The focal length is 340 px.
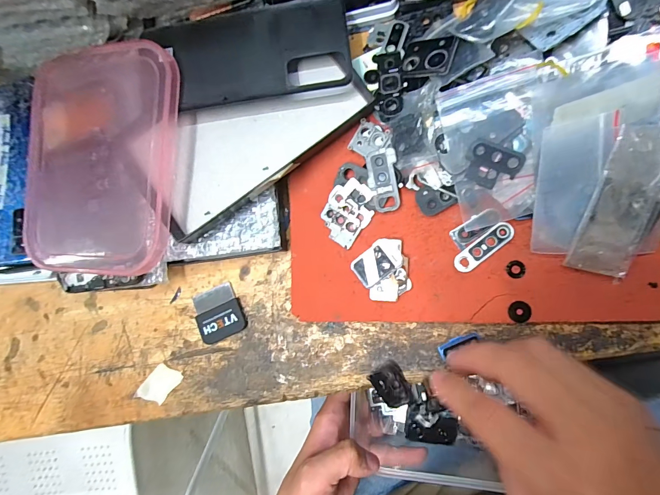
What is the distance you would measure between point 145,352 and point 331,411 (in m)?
0.17

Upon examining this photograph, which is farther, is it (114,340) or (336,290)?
(114,340)

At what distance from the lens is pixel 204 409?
27.3cm

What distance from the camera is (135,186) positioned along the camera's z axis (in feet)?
0.83

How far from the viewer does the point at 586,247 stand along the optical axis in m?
0.21

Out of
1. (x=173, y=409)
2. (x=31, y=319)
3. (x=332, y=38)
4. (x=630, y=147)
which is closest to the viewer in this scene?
(x=630, y=147)

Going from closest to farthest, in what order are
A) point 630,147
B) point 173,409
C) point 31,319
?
point 630,147
point 173,409
point 31,319

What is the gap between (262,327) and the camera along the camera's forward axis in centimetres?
26.9

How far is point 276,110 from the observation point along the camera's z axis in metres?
0.26

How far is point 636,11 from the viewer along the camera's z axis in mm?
185

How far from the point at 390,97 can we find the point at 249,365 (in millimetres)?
227

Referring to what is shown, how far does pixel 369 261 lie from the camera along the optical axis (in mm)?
243

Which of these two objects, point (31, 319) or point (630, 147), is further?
point (31, 319)

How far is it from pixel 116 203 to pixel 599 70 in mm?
325

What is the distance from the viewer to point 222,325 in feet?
0.89

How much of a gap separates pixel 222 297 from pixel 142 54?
0.614 feet

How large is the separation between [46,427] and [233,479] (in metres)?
0.84

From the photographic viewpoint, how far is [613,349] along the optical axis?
0.695 ft

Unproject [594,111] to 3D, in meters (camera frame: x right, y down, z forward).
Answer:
(0.154, -0.079, 0.187)

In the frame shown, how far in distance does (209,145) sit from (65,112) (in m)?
0.12

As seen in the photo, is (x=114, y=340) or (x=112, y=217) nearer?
(x=112, y=217)

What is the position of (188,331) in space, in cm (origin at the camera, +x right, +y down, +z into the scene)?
(-11.5, 6.9, 28.2)

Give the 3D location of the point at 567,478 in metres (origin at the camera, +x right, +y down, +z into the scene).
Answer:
(0.099, 0.096, 0.135)
